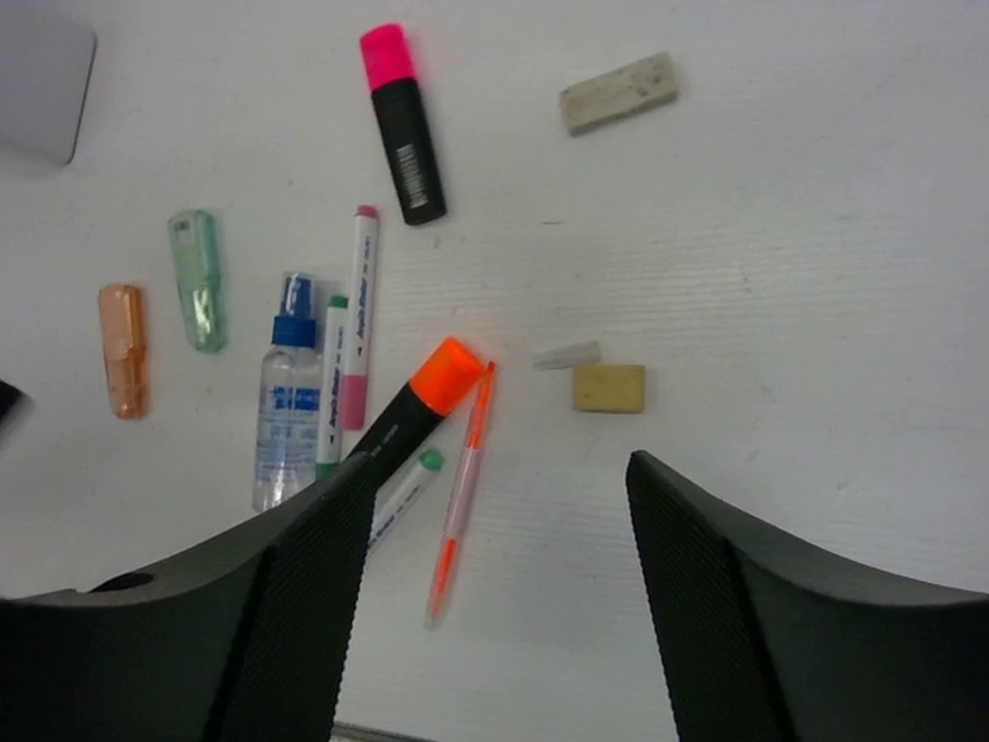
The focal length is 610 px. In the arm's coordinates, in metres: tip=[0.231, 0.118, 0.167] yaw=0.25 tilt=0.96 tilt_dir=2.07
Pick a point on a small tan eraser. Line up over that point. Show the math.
Small tan eraser: pixel (606, 387)
Spot straight below the gripper: (609, 429)
Offset right in the image ≈ 0.002 m
Offset up in the image ≈ 0.020 m
Image right, in the arm's axes = (cos(yaw), sin(yaw)) = (cos(0.25), sin(0.25)) = (0.969, 0.247)
Image up, in the arm's axes = (-sin(yaw), cos(yaw)) = (-0.247, 0.969)
Move = offset right · image right + offset up · image up = 0.002 · (0.969, 0.247) + 0.020 · (-0.247, 0.969) = (-0.003, 0.020) m
Goal = tip + move = (0.231, 0.118) + (-0.003, 0.020) = (0.228, 0.138) m
Distance to move = √((-0.003)² + 0.020²) = 0.02022 m
Lined up to begin with (within 0.02 m)? 0.02022 ≥ 0.02, so no
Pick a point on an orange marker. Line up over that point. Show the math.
Orange marker: pixel (469, 467)
Spot straight below the gripper: (609, 429)
Offset right in the image ≈ -0.070 m
Offset up in the image ≈ -0.020 m
Image right, in the arm's axes = (cos(yaw), sin(yaw)) = (cos(0.25), sin(0.25)) = (0.969, 0.247)
Image up, in the arm's axes = (-sin(yaw), cos(yaw)) = (-0.247, 0.969)
Move = offset right · image right + offset up · image up = -0.070 · (0.969, 0.247) + (-0.020) · (-0.247, 0.969) = (-0.063, -0.037) m
Goal = tip + move = (0.231, 0.118) + (-0.063, -0.037) = (0.168, 0.081) m
Distance to move = √((-0.063)² + (-0.037)²) = 0.073 m
Lined up to begin with (within 0.02 m)? 0.073 ≥ 0.02, so no
